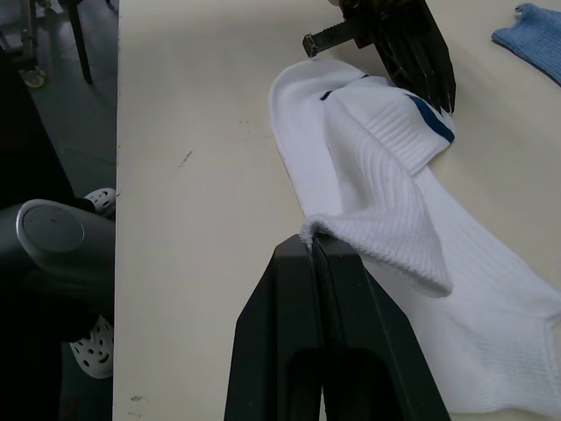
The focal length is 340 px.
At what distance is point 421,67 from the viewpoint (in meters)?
0.209

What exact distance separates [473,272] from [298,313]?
128mm

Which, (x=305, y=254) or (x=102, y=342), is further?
(x=102, y=342)

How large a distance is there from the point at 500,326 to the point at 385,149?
0.093 meters

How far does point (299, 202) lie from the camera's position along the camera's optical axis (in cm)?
18.8

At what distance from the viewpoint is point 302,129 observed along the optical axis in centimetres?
21.4

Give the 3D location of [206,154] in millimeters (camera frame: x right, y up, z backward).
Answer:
(-45, 34, -211)

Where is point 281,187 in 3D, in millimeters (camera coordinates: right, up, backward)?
(1, 13, -195)

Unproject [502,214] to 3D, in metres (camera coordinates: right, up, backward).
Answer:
(0.115, -0.002, -0.175)

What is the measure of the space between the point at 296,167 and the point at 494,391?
13.8 centimetres

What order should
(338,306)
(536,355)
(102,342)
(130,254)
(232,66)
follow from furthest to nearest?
(102,342) > (232,66) > (130,254) > (536,355) > (338,306)

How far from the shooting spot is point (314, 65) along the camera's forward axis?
0.235 m

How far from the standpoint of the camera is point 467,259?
161mm

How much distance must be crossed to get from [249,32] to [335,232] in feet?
0.823

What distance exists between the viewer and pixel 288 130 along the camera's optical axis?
21.4 cm

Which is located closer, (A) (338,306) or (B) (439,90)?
(A) (338,306)

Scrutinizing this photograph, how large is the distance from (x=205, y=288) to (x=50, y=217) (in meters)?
0.246

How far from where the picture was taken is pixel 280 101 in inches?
8.85

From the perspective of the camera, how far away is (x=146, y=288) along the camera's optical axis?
6.52 inches

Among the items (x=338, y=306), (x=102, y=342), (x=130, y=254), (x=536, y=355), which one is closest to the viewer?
(x=338, y=306)

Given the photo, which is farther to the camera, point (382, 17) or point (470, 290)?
point (382, 17)

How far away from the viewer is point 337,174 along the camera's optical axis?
190 mm

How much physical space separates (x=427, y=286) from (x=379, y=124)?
0.110 m
